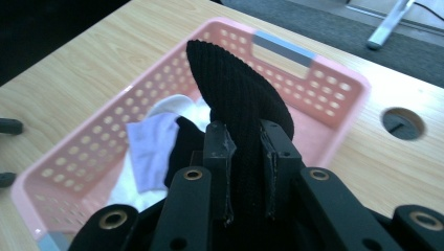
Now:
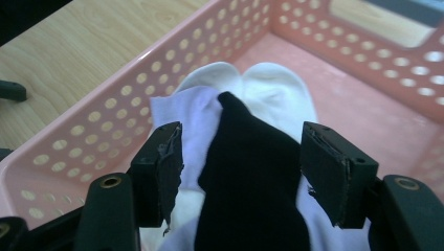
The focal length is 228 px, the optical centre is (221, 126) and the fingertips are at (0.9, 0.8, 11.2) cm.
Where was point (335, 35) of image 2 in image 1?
[259, 70]
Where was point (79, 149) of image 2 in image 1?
[74, 164]
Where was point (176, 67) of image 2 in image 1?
[144, 100]
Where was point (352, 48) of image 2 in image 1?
[271, 79]
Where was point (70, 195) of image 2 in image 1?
[66, 199]
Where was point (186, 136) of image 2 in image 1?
[155, 150]
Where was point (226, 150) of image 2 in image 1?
[182, 157]
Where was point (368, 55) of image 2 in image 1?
[281, 84]
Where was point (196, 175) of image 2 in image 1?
[162, 177]
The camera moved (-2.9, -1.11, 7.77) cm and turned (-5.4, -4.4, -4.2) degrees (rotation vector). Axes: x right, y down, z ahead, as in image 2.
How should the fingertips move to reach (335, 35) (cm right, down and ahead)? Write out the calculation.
Match in image 1: (259, 70)
Lens distortion: small
Corrected for the turn = (259, 70) rotated by (5.4, 4.4, 4.2) degrees = (284, 49)
Shift in x = 284 - 335 = -51 px
Pixels from centre = 284 - 221 = 63 px
Depth = (focal length * move right - pixels from centre * move ahead) / shift = (228 * (-2.9) - 63 * 7.77) / (-51) = (-661.2 - 489.51) / (-51) = -1150.71 / (-51) = 22.6 cm
Right of the camera ~ 11.5 cm
Down from the camera ~ -9.1 cm
From the fingertips = (right, down, depth) - fingertips = (11.5, -9.1, 22.6) - (0.9, 0.8, 11.2) = (10.6, -9.9, 11.4) cm
Is that point where the fingertips would close? no
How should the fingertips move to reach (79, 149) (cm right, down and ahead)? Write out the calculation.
Match in image 1: (74, 164)
Lens distortion: small
Corrected for the turn = (74, 164) rotated by (5.4, 4.4, 4.2) degrees = (97, 131)
Shift in x = 97 - 79 = 18 px
Pixels from centre = 97 - 221 = -124 px
Depth = (focal length * move right - pixels from centre * move ahead) / shift = (228 * (-2.9) - (-124) * 7.77) / 18 = (-661.2 - (-963.48)) / 18 = 302.28 / 18 = 16.8 cm
Right of the camera = (x - centre x) * depth / focal length = (79 - 221) * 16.8 / 228 = -10.5 cm
Down from the camera = (y - centre y) * depth / focal length = (149 - 126) * 16.8 / 228 = 1.7 cm
From the fingertips = (right, down, depth) - fingertips = (-10.5, 1.7, 16.8) - (0.9, 0.8, 11.2) = (-11.4, 0.9, 5.6) cm
Is that point where the fingertips would close? no
